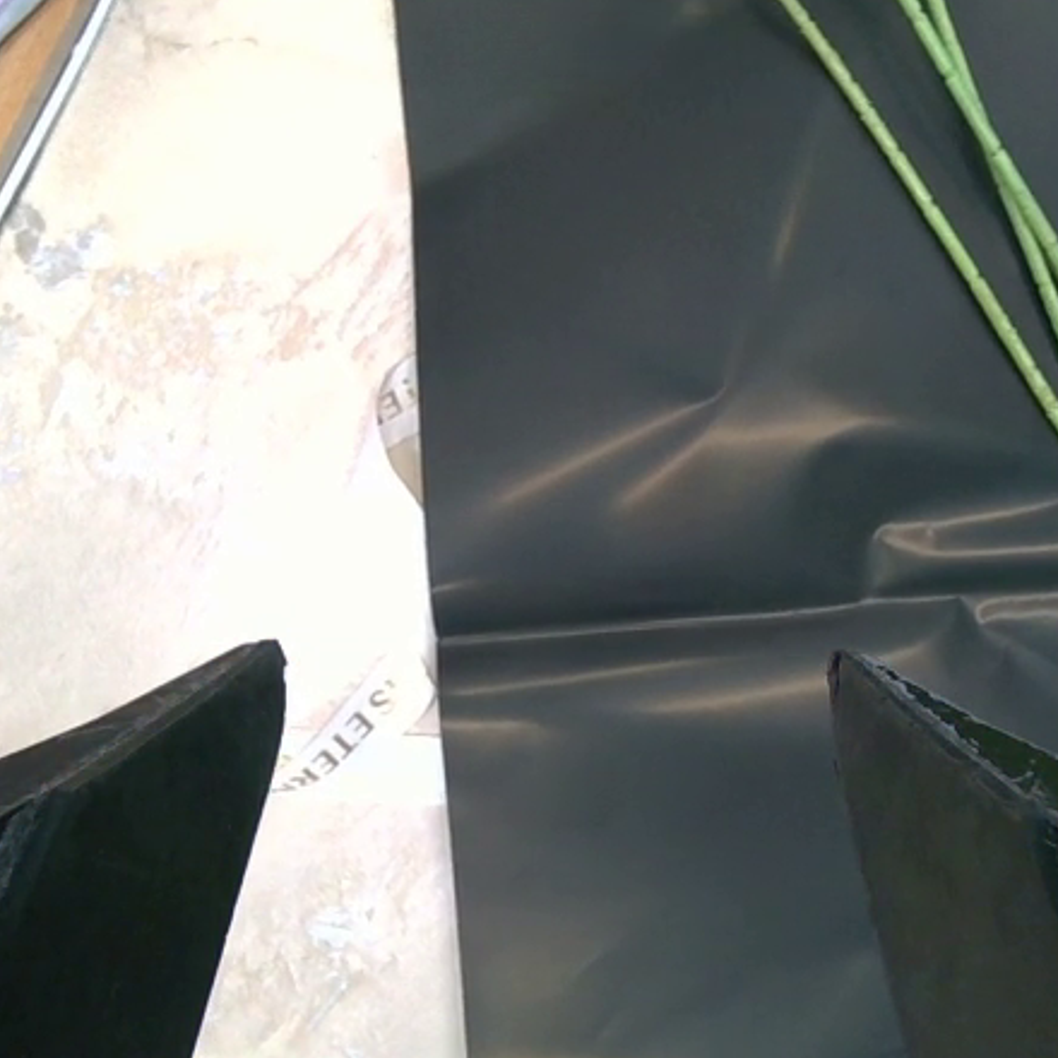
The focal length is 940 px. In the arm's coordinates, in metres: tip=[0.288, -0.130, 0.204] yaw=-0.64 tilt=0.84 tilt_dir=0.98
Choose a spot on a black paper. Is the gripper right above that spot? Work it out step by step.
Black paper: pixel (736, 441)
Where the gripper would land: (605, 579)
Gap right in the picture: about 0.048 m
Gap up in the picture: about 0.049 m
Picture right, in the arm's axes = (cos(yaw), sin(yaw)) = (cos(-0.64), sin(-0.64)) = (0.802, -0.597)
Picture up, in the arm's axes = (-sin(yaw), cos(yaw)) = (0.597, 0.802)
Move = gap right * picture right + gap up * picture up = 0.048 * (0.802, -0.597) + 0.049 * (0.597, 0.802) = (0.068, 0.011) m
Goal = tip + move = (0.288, -0.130) + (0.068, 0.011) = (0.356, -0.119) m
Length of the move = sqrt(0.068^2 + 0.011^2) = 0.069 m
Lined up (within 0.02 m)? 0.069 >= 0.02, so no
